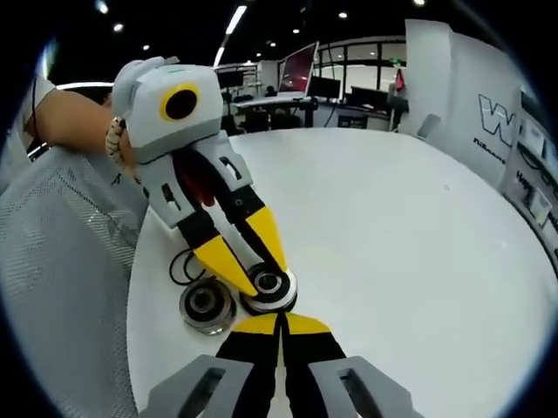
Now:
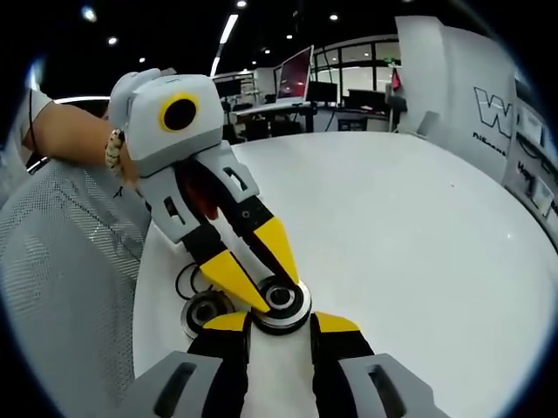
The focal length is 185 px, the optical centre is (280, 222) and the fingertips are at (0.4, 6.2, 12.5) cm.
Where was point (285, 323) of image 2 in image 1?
[271, 307]
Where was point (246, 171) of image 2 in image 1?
[241, 161]
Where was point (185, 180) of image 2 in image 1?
[182, 168]
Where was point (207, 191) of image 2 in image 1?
[203, 179]
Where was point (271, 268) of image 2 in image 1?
[261, 255]
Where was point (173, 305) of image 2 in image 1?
[168, 291]
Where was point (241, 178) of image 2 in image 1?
[236, 168]
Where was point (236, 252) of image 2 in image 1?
[228, 238]
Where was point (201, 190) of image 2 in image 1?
[198, 178]
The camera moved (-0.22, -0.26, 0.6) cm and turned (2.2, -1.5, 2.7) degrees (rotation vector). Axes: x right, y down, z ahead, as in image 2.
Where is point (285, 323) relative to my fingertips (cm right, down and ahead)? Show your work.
Match in image 1: (271, 307)
Lens distortion: too large to triangulate
Depth ~ 10.5 cm
Right of the camera ~ 0.3 cm
Down from the camera ~ 6.5 cm
From the fingertips = (right, down, depth) - fingertips = (0.3, 6.5, 10.5) - (0.4, 6.2, 12.5) = (-0.1, 0.3, -2.0) cm
Would the fingertips close on that exact spot? yes
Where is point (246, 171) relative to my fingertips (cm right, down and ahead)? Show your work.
Match in image 1: (241, 161)
Lens distortion: small
With the camera's turn undone = (241, 161) rotated by (-2.2, 1.5, -2.7) degrees = (244, 171)
Disparity in x = 244 - 246 = -2 px, too small to triangulate
Depth ~ 13.5 cm
Right of the camera = (x - centre x) * depth / focal length = (246 - 280) * 13.5 / 185 = -2.5 cm
Down from the camera = (y - centre y) * depth / focal length = (171 - 222) * 13.5 / 185 = -3.7 cm
From the fingertips = (right, down, depth) - fingertips = (-2.5, -3.7, 13.5) - (0.4, 6.2, 12.5) = (-2.9, -9.9, 1.0) cm
Would the fingertips close on that exact spot? no
